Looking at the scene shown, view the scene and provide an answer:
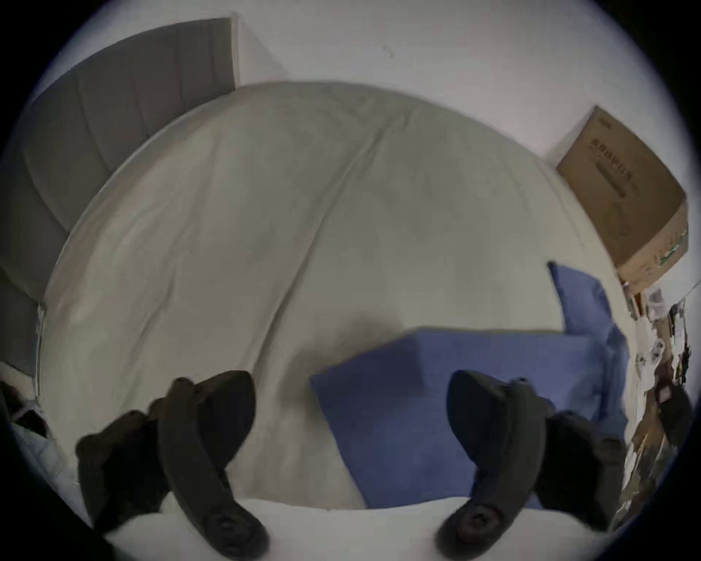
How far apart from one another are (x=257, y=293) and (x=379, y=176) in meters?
0.180

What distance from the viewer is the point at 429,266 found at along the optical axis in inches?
6.44

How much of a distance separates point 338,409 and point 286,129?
370 millimetres

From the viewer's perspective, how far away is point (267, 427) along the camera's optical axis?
96 mm

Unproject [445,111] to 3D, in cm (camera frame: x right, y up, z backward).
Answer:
(31.7, 56.8, -49.1)

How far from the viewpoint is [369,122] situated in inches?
12.11

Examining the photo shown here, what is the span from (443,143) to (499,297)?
12.41 inches

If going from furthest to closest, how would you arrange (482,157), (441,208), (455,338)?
(482,157), (441,208), (455,338)

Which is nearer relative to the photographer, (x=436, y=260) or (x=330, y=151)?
(x=436, y=260)

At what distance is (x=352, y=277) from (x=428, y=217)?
0.349ft

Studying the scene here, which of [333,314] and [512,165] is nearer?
[333,314]

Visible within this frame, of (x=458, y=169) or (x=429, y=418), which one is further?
(x=458, y=169)

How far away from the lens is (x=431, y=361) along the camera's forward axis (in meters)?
0.126

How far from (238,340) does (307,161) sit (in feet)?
0.683

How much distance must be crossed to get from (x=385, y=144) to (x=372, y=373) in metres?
0.302

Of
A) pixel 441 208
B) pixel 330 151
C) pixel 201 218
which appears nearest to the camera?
pixel 201 218

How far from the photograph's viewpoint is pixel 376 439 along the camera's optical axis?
99 millimetres

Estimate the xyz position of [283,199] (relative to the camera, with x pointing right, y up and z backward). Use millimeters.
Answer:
(-65, 78, -182)

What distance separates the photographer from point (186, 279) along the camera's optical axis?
132mm

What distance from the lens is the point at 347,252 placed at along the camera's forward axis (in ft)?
0.524

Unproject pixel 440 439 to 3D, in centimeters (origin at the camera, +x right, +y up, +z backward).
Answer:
(5.8, -10.3, -10.1)

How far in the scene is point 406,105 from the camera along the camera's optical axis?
1.405ft

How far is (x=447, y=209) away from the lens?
0.672 feet
